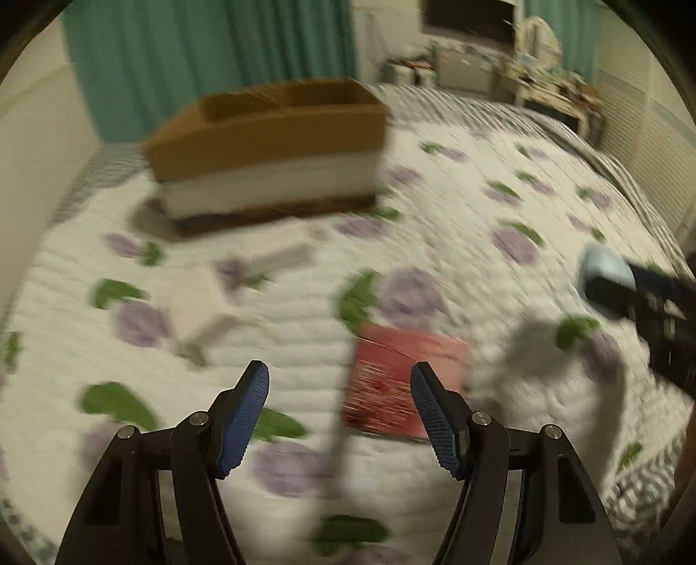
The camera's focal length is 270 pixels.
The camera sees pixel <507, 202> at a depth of 24.4 centimetres.
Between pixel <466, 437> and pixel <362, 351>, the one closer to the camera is pixel <466, 437>.
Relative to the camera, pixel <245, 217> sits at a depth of 23.6 centimetres.
